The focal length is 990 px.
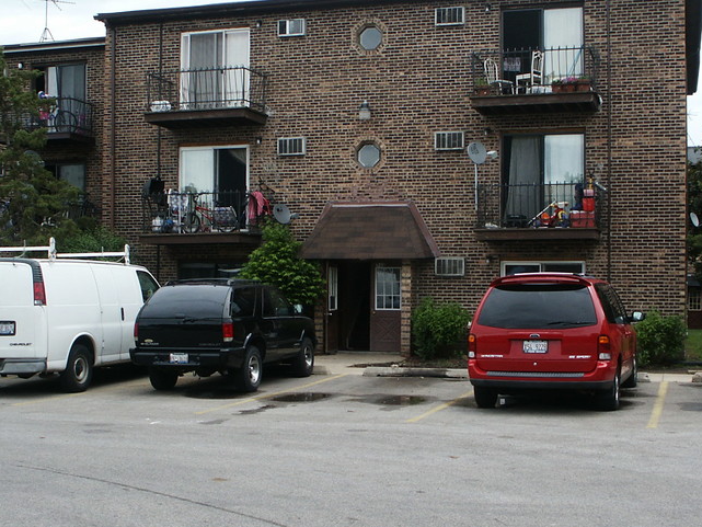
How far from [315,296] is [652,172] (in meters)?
7.41

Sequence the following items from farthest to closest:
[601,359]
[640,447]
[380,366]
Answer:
[380,366] > [601,359] > [640,447]

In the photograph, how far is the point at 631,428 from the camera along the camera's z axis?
11162mm

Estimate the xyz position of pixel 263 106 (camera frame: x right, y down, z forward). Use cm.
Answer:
(-201, -360, 2281)

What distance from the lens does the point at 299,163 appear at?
73.9 feet

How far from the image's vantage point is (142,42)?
23909mm

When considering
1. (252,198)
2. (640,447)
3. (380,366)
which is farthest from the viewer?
(252,198)

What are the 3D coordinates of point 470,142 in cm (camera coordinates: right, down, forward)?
(256, -258, 2119)

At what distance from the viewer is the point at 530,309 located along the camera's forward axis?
12645 mm

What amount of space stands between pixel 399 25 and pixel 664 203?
22.6 ft

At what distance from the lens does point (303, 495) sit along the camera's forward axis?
7535 millimetres

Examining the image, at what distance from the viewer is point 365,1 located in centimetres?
2193

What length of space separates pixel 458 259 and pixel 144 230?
7.58 m

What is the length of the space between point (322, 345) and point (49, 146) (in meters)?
9.05

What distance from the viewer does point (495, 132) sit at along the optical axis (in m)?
21.0

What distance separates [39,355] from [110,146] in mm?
10436

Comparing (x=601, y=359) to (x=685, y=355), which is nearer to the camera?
(x=601, y=359)

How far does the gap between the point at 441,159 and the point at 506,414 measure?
9.81 m

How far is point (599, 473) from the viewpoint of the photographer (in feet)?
27.4

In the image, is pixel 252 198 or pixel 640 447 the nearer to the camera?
pixel 640 447

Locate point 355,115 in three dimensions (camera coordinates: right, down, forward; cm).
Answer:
(10, -329, 2206)

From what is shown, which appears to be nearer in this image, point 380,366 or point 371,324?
point 380,366

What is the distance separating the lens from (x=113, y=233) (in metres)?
23.7
